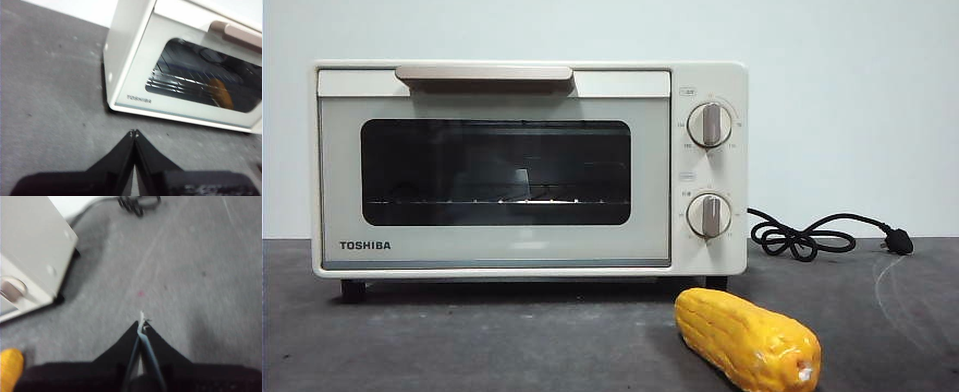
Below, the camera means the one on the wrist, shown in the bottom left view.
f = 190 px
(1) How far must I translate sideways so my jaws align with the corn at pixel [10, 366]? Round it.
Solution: The lateral offset of the corn at pixel [10, 366] from the gripper fingertips is 17 cm left.
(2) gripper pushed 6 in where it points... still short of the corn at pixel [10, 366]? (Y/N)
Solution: N
